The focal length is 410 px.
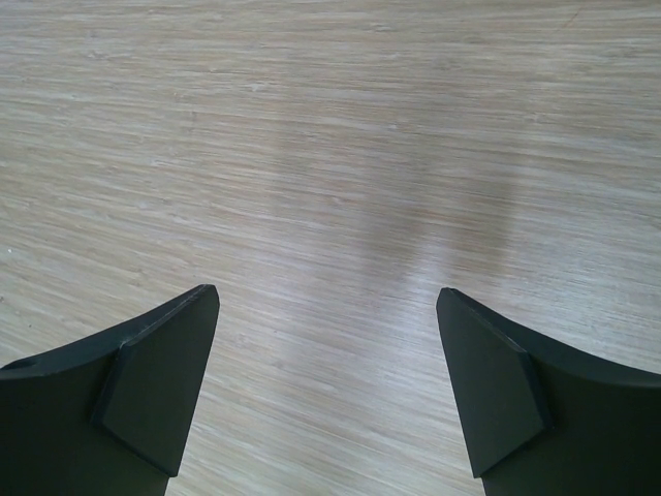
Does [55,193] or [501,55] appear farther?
[55,193]

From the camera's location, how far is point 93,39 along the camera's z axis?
328 mm

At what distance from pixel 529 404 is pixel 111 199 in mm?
351

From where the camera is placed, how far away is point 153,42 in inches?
12.03

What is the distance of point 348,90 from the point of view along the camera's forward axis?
25.4cm

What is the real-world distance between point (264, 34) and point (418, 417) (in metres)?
0.273

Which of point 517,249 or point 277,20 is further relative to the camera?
point 277,20

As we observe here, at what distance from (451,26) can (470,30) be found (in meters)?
0.011

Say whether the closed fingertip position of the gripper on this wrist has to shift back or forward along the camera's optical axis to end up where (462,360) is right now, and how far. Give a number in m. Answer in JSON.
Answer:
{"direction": "back", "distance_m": 0.027}

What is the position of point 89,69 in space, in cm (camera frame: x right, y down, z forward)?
(-20.2, -14.8, 33.3)

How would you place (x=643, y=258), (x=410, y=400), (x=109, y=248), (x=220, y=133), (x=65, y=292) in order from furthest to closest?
(x=65, y=292) → (x=109, y=248) → (x=220, y=133) → (x=410, y=400) → (x=643, y=258)

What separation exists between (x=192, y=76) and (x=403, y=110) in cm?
16.1

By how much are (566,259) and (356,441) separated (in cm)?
17.8

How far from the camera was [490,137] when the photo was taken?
22.6cm

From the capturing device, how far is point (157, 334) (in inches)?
3.93

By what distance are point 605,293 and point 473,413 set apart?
0.146m

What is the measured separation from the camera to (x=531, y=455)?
0.080m

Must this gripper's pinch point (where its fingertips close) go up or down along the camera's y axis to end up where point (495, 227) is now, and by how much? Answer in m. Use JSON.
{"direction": "up", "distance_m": 0.029}

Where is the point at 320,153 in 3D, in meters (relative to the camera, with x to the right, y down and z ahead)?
(-0.007, -0.062, 0.265)

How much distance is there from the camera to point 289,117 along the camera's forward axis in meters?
0.270

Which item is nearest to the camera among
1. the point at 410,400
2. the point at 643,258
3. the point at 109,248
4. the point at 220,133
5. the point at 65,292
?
the point at 643,258

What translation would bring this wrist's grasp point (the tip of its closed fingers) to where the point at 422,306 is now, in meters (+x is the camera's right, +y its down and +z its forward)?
(0.059, 0.018, 0.101)

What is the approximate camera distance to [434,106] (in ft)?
0.773

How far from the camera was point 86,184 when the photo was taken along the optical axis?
1.142ft

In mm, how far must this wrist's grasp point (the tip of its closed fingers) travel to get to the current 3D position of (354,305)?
121

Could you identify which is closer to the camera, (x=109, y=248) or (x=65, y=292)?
(x=109, y=248)

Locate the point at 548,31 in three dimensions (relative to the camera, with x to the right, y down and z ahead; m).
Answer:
(0.114, -0.114, 0.210)
